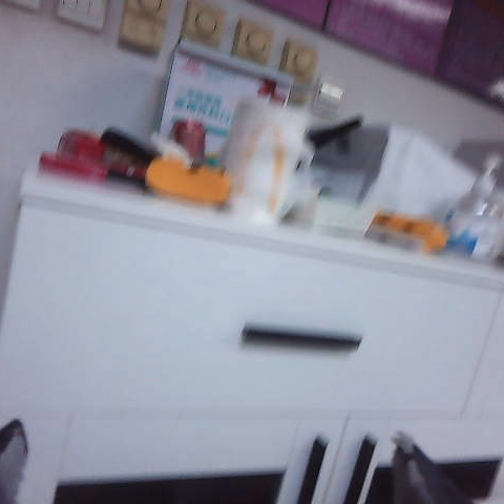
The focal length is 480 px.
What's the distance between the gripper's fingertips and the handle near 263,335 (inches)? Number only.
16.0
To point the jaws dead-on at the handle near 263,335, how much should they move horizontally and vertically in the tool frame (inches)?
0.6 right; 9.4 down
